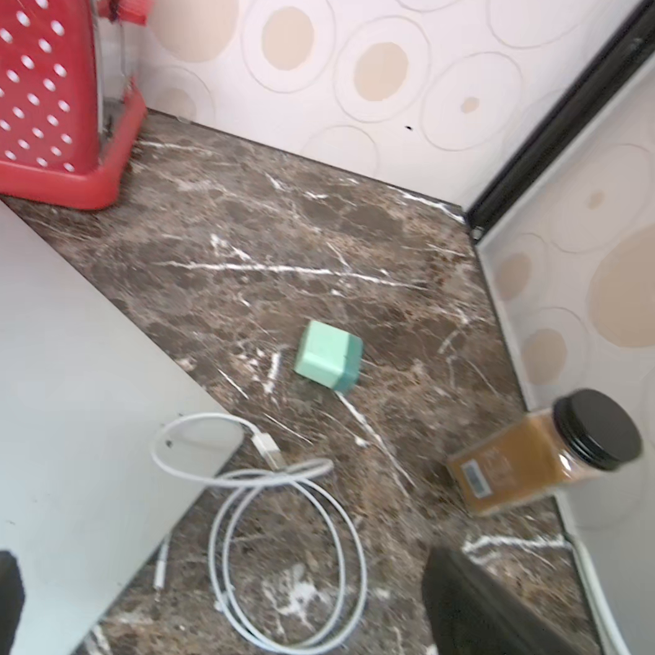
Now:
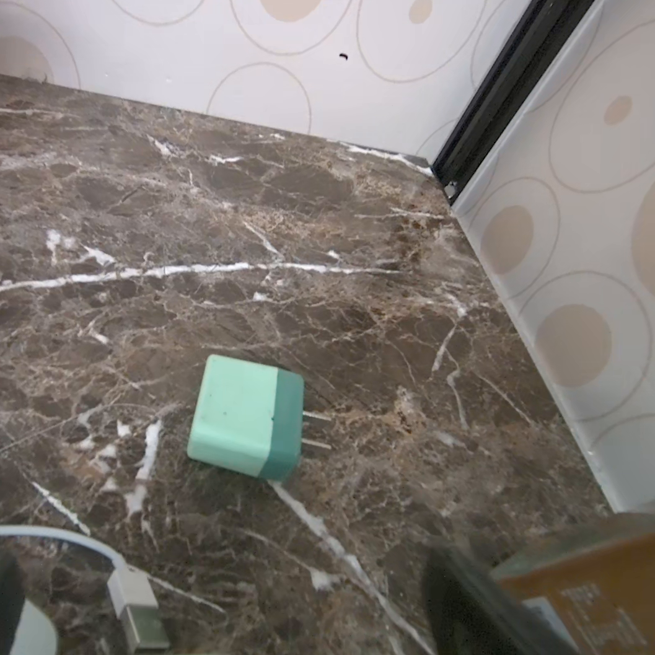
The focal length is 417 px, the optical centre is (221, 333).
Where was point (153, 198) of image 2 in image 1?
[271, 219]
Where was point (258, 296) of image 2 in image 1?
[334, 292]
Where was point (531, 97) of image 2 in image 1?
[544, 176]
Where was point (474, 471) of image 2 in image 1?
[453, 411]
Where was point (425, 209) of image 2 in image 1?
[452, 247]
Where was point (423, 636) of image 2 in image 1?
[410, 476]
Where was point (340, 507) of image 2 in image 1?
[373, 412]
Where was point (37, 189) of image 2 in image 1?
[201, 205]
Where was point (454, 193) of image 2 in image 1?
[479, 235]
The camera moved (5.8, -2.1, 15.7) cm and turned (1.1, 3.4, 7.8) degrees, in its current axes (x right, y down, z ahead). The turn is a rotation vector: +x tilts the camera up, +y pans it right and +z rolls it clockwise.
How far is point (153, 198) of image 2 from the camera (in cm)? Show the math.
Same point in image 1: (271, 219)
Lens distortion: small, but non-square pixels can throw off triangulation
Estimated depth ≈ 28.4 cm
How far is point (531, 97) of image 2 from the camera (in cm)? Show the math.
Same point in image 1: (544, 176)
Lens distortion: small, but non-square pixels can throw off triangulation
Estimated depth ≈ 36.4 cm
